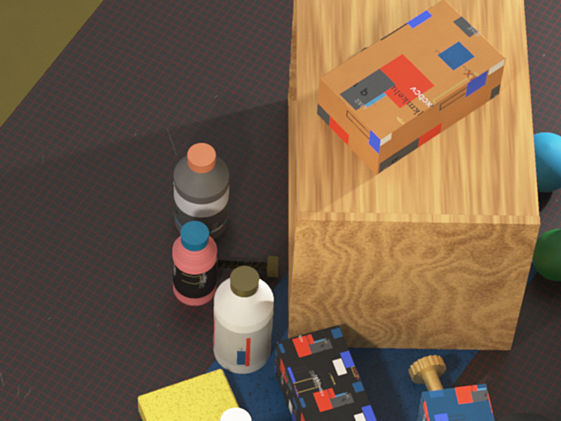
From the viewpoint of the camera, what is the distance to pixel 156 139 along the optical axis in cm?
258.5

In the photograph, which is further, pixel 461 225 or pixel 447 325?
pixel 447 325

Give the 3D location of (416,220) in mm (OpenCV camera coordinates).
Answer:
(133, 10, 2235)

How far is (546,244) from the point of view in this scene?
2.461 metres

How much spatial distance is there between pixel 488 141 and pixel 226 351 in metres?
0.360

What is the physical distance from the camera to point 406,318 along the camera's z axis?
2.391m

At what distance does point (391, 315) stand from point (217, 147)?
0.326 metres

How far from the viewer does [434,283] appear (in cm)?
233.1

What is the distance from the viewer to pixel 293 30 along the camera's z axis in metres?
2.497

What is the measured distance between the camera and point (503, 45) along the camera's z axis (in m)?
2.356

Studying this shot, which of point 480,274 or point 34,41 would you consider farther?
point 34,41

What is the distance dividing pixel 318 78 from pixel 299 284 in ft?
0.697

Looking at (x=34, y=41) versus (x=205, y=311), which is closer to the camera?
(x=205, y=311)

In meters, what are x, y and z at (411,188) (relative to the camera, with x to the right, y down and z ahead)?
(0.130, -0.022, 2.256)

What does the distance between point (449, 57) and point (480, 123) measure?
8.1cm

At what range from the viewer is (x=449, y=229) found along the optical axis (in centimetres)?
224.5

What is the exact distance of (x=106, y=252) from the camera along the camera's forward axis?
250.0cm
